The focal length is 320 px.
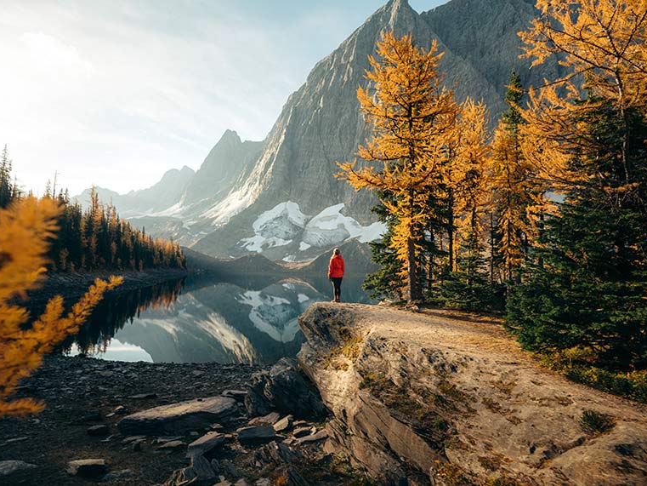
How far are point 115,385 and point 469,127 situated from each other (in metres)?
24.6

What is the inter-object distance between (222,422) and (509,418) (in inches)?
372

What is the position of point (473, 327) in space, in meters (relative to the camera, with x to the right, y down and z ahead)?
(5.47, 3.07, 11.58)

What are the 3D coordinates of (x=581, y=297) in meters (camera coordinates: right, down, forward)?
(5.85, 1.23, 7.15)

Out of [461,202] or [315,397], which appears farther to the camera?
[461,202]

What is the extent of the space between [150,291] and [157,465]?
6550cm

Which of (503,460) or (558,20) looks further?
(558,20)

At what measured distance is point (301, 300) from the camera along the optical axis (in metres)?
62.4

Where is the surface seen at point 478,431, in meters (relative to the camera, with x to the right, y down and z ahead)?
(3.10, 3.77, 6.34)

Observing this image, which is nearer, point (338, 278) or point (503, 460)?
point (503, 460)

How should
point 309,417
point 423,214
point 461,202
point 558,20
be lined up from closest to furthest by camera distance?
1. point 558,20
2. point 309,417
3. point 423,214
4. point 461,202

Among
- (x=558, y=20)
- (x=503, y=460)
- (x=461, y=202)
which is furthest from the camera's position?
(x=461, y=202)

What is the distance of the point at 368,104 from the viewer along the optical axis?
14.4 meters

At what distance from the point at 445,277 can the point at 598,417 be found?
11862mm

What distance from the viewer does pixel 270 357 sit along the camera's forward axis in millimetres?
26080

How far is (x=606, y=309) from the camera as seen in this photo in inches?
268

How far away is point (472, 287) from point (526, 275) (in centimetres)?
628

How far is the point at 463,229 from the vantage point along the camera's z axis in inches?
886

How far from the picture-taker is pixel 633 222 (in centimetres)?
714

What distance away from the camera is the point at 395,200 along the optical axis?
54.9ft

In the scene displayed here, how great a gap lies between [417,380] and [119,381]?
14924 mm

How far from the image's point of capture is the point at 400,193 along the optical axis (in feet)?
49.3

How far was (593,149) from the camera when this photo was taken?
816cm
